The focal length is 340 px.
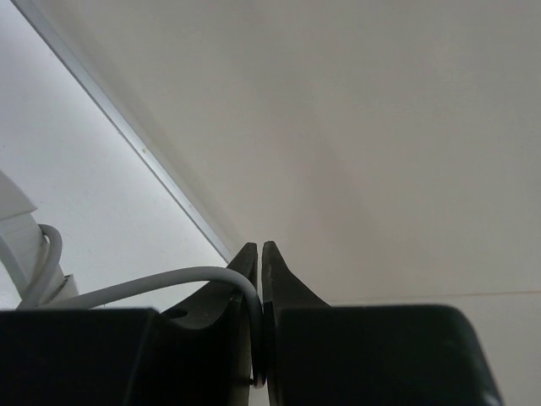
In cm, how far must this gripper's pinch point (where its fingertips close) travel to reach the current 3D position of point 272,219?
45.3

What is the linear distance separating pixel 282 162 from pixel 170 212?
0.218 meters

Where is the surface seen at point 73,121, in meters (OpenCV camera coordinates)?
(-0.280, -0.118, 0.465)

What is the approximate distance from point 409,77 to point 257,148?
231 millimetres

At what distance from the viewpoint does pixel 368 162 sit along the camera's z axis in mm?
458

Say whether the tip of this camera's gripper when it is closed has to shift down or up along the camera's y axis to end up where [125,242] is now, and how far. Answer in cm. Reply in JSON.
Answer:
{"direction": "down", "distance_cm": 3.6}

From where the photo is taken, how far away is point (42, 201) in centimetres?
41.3

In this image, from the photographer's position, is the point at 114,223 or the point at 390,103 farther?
the point at 114,223

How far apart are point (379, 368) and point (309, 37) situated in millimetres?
406

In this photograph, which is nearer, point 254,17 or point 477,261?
point 254,17

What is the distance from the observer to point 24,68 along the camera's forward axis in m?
0.425

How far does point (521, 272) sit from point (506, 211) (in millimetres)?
125

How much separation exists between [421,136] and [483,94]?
0.077 metres

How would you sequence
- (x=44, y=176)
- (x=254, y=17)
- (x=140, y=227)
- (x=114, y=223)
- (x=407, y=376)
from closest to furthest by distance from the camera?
(x=407, y=376) → (x=254, y=17) → (x=44, y=176) → (x=114, y=223) → (x=140, y=227)

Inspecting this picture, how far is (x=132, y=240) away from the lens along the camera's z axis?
50.7 centimetres

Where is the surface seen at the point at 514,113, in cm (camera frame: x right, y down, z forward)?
(26.5, -10.0, 36.1)

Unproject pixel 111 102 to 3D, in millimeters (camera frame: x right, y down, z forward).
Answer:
(-255, -163, 525)

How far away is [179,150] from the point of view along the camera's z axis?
1.880ft

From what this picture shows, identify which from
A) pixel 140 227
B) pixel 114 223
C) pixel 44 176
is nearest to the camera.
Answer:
pixel 44 176

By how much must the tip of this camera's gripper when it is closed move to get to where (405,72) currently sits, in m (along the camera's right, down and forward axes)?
(0.153, -0.167, 0.219)

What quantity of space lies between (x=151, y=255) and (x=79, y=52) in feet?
1.068

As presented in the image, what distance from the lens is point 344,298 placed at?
2.233 feet

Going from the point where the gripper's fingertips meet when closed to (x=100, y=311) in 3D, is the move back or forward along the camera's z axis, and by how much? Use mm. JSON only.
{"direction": "back", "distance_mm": 115}

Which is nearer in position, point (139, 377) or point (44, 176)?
point (139, 377)

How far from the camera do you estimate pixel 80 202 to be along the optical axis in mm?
453

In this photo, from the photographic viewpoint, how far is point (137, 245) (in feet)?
1.681

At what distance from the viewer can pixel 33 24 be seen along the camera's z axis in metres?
0.449
